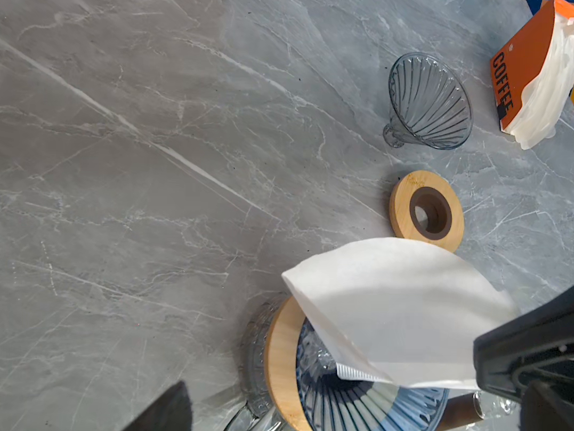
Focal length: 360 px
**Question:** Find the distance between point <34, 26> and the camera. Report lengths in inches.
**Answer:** 14.1 inches

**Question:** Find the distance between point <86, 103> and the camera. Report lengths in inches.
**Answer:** 13.9 inches

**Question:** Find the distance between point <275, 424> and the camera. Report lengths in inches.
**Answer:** 9.4 inches

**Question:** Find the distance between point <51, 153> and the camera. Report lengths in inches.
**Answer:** 13.2 inches

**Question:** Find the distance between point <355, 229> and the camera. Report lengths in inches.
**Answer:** 15.3 inches

